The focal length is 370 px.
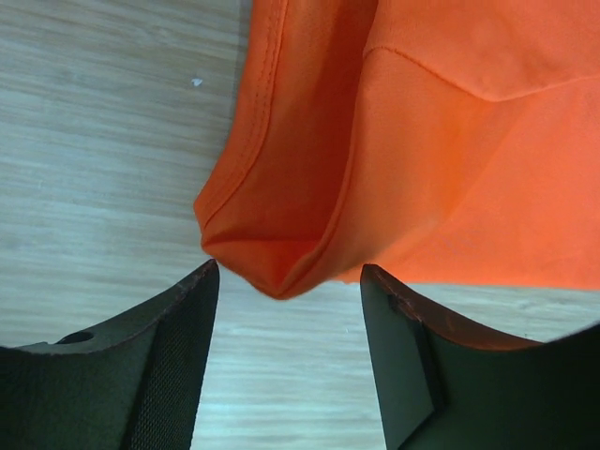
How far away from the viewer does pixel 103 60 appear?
0.438ft

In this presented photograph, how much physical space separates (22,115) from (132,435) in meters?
0.124

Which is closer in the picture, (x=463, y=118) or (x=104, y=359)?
(x=104, y=359)

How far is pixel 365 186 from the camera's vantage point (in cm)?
13.0

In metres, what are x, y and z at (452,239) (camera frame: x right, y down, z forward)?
(0.076, 0.006, 0.184)

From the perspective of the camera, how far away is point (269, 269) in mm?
143

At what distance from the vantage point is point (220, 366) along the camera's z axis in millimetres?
189

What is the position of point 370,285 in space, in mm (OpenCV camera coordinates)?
(25, 21, 133)

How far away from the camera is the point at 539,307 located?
0.221 metres

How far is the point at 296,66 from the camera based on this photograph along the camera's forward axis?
142 millimetres

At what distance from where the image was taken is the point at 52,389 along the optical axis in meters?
0.049

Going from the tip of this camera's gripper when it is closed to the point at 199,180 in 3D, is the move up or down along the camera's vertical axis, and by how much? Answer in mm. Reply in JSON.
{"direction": "up", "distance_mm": 38}

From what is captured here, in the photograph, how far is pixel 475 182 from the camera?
0.175m

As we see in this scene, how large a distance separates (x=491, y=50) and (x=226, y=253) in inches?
5.23

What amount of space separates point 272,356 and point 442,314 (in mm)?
121

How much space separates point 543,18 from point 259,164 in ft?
0.449

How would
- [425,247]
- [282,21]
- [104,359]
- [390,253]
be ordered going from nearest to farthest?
[104,359], [282,21], [390,253], [425,247]

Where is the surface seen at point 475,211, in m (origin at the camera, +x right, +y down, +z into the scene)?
(0.087, -0.008, 0.182)

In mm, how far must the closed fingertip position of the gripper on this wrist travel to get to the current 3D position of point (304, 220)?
23

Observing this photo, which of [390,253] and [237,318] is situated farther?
[237,318]

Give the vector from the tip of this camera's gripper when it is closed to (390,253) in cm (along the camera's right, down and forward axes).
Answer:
(4.2, -0.7, 0.9)

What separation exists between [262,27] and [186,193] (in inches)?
2.83

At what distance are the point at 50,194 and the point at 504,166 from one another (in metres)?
0.202

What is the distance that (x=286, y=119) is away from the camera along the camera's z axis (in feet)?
0.487

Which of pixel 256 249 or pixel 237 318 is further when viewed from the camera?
pixel 237 318

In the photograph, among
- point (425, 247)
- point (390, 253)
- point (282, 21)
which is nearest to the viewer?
point (282, 21)

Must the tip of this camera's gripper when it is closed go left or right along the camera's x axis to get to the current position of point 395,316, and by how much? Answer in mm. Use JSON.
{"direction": "right", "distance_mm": 30}
